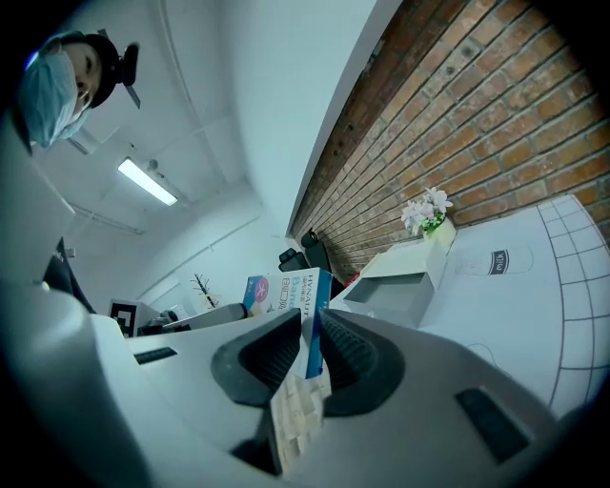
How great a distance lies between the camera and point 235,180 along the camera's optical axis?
3082 mm

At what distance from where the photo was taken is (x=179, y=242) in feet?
8.60

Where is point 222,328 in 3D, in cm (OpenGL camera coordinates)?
(-4.9, -5.1, -6.8)

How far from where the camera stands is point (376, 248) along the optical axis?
36.38 inches

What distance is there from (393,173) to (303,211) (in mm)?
1221

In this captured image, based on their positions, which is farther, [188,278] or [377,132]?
[188,278]

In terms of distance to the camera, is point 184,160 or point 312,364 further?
point 184,160

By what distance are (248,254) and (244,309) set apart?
9.845 ft

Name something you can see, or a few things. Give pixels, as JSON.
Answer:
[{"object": "open box", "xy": [396, 277]}]

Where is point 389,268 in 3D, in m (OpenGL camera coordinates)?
(0.249, -0.085, -0.405)

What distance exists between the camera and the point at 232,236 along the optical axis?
9.557 feet

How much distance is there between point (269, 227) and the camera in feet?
10.12

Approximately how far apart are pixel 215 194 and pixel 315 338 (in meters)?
3.88

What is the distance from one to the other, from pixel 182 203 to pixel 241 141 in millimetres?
1984

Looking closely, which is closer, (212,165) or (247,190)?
(212,165)

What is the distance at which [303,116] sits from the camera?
58.7 centimetres

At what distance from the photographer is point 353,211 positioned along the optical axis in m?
0.93

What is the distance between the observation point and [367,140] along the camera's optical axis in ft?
1.80
